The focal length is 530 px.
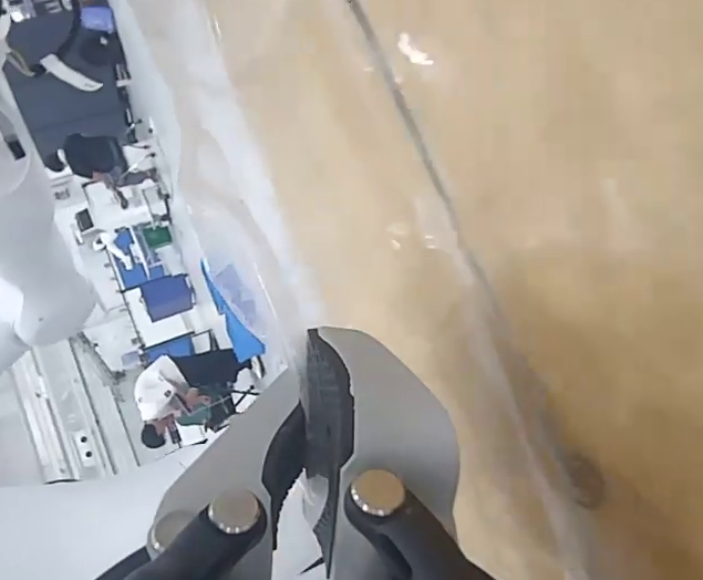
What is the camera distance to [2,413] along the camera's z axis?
3978mm

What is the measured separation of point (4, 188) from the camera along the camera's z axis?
0.370 metres

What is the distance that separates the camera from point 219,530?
0.078 meters

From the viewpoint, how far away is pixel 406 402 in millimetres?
97

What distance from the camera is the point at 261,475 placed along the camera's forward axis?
9.3 cm

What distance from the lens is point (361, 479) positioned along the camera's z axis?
0.084 metres

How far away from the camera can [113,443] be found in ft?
13.646

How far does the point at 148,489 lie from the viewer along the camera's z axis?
1.619 feet
